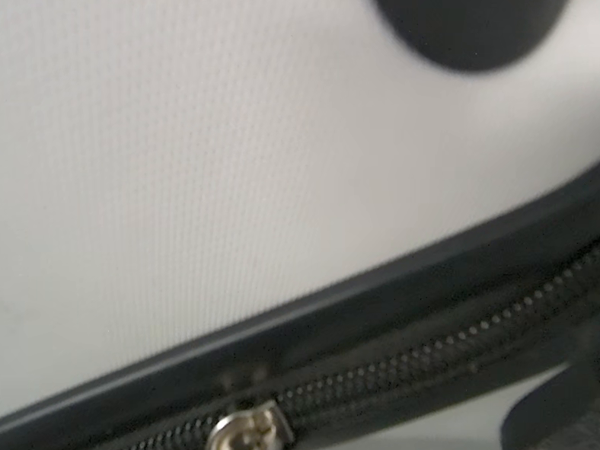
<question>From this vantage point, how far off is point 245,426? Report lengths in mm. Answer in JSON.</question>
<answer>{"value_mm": 91}</answer>
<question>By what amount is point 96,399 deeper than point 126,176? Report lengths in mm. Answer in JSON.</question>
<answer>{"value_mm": 27}</answer>
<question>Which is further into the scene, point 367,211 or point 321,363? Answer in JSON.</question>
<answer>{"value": "point 321,363"}</answer>
